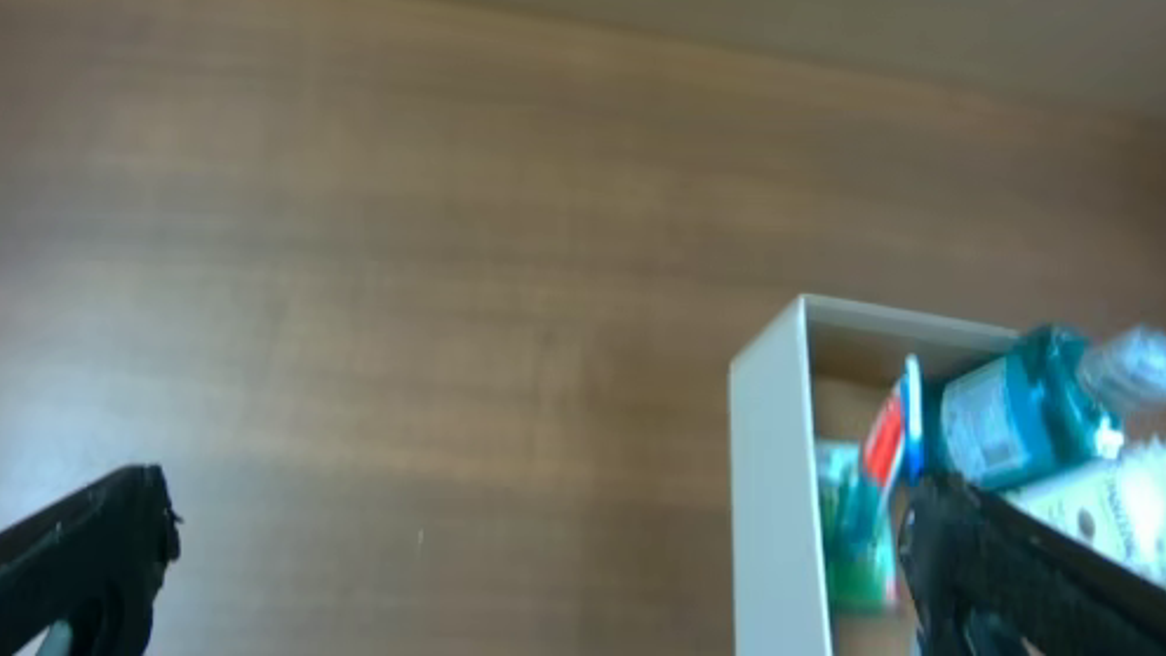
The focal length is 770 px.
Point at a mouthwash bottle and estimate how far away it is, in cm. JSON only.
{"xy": [1026, 417], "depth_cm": 40.7}
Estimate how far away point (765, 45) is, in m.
0.655
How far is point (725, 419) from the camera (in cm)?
49.2
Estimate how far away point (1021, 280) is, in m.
0.588
